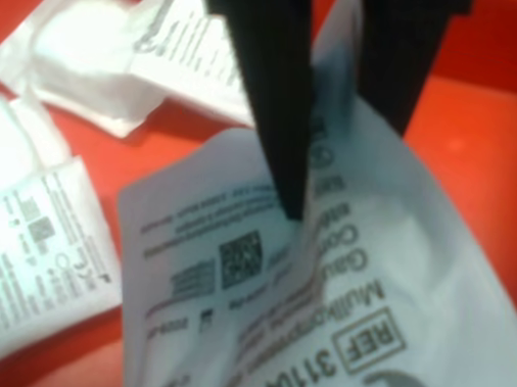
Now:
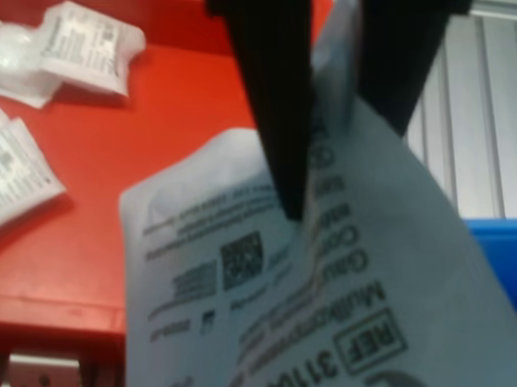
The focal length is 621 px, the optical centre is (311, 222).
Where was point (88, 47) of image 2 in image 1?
[213, 43]
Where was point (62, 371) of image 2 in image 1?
out of view
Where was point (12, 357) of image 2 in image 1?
out of view
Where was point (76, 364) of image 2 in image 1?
out of view
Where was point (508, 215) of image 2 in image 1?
out of view
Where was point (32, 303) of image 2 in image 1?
out of view
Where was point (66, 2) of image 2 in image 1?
out of view
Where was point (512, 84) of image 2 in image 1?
out of view
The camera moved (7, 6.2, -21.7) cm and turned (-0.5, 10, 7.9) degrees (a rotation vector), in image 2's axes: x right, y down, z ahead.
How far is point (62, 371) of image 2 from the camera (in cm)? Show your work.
Same point in image 1: out of view, so can't triangulate
Depth ~ 37.8 cm
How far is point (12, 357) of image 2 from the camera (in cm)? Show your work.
Same point in image 1: out of view, so can't triangulate
Depth ~ 37.5 cm
